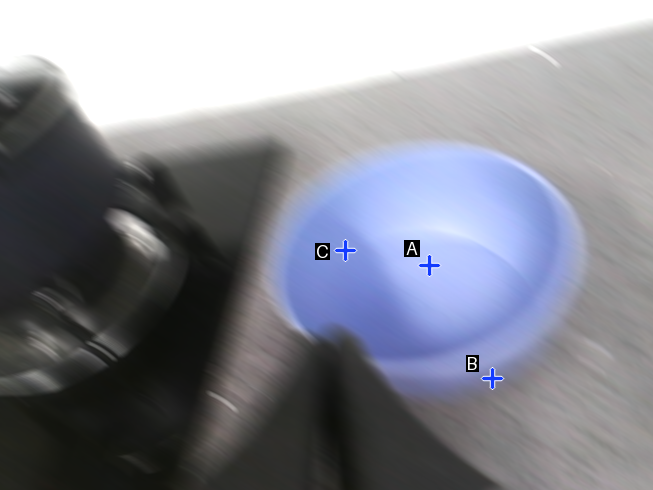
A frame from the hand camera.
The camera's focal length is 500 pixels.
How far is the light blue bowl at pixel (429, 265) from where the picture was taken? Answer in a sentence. It's about 31.3 centimetres away.
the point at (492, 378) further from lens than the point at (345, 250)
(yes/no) No.
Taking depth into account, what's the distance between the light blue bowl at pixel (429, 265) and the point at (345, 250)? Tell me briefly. roughly 5.3 centimetres
